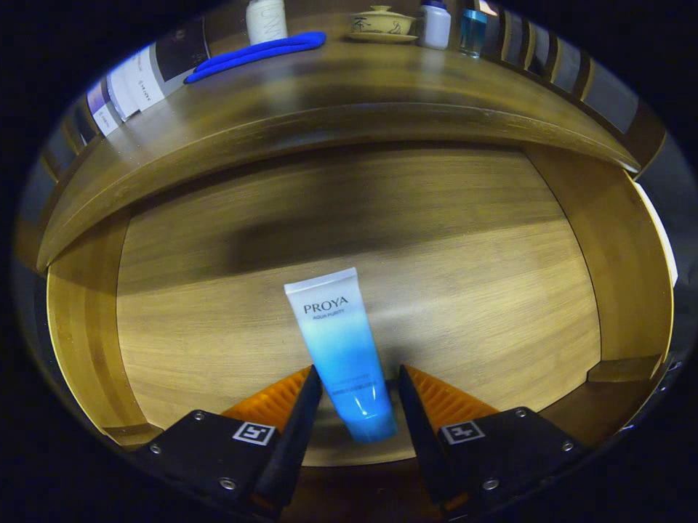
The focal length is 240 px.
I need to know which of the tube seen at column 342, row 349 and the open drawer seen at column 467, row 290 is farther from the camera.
Depth comparison of the tube seen at column 342, row 349 and the open drawer seen at column 467, row 290: the farther is the open drawer.
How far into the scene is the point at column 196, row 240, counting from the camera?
The distance from the camera to the point at column 196, row 240 is 18.0 centimeters.
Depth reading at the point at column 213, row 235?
Relative to the camera, the point at column 213, row 235 sits at a depth of 18.0 centimeters.
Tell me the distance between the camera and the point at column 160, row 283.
The distance from the camera to the point at column 160, row 283 is 16.8 centimeters.
